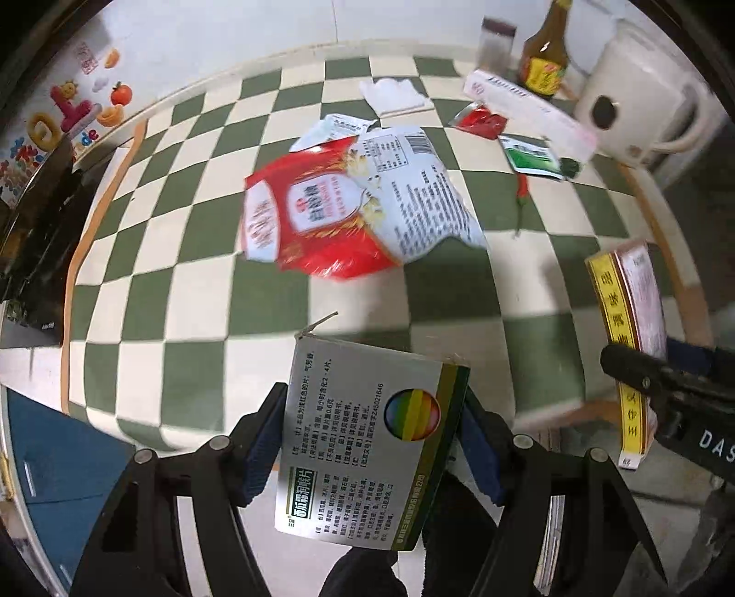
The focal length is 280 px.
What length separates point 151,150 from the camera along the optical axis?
335 millimetres

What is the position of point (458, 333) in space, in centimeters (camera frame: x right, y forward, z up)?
(7.2, 22.4, -1.8)

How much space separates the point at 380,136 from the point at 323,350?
0.293 m

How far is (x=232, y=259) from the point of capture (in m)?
0.253

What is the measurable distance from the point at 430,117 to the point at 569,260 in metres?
0.255

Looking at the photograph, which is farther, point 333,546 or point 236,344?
point 333,546

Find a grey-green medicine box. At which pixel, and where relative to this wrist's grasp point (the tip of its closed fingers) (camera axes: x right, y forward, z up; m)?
(368, 441), offset (-0.001, -0.038, -0.011)

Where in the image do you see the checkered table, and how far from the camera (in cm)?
[193,294], 24.3 cm

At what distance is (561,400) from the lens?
203 millimetres

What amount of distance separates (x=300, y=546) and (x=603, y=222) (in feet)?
4.166

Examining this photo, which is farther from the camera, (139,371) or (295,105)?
(295,105)

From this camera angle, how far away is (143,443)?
200 millimetres

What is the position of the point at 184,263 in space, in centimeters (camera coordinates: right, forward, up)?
(-20.0, 25.4, 5.1)

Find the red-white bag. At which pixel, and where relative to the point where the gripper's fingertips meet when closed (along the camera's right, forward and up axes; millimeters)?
[354,207], offset (-15, 128, 135)

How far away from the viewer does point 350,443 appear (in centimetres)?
9.2

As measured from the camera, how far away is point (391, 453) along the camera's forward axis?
9.2 cm

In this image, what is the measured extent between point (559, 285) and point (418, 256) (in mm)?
147

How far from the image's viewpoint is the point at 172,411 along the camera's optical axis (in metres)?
0.208

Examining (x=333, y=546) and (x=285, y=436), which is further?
(x=333, y=546)

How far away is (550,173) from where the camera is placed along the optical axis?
0.279m
